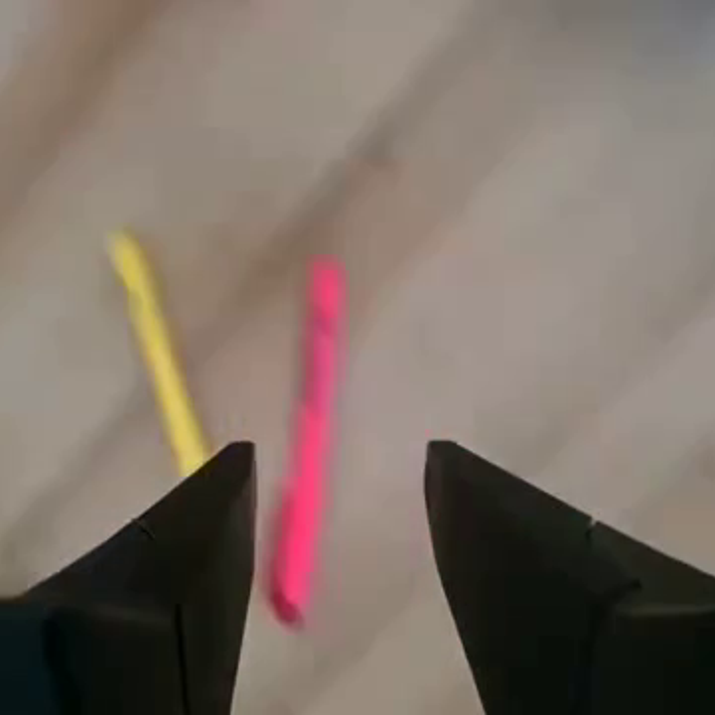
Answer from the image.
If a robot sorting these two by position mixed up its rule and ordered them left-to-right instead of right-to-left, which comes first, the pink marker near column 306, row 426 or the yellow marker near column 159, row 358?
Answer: the yellow marker
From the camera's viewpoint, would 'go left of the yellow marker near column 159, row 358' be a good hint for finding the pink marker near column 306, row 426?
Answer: no
